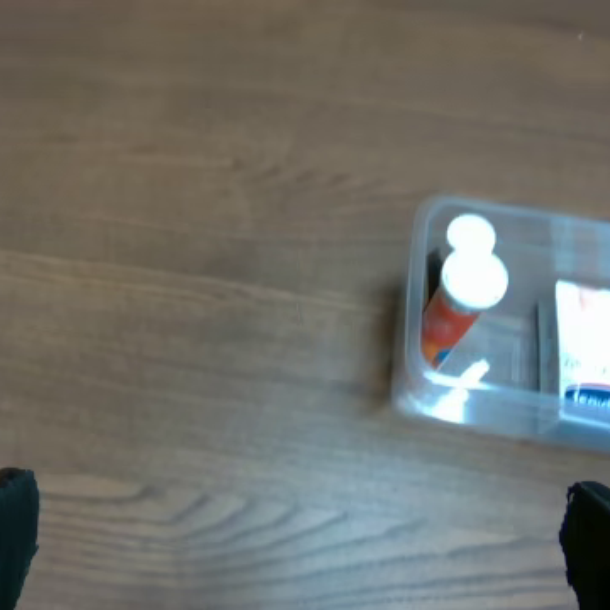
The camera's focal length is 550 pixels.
Operator: Estimate the white cap seen at [475, 271]'s real width, not how big it looks in the image. Tell me briefly.
Robot: Roughly 0.034 m.
Operator: How far is the container seen at [483, 395] away from the white cap seen at [475, 271]? Tell me briefly.
Robot: Close to 0.075 m.
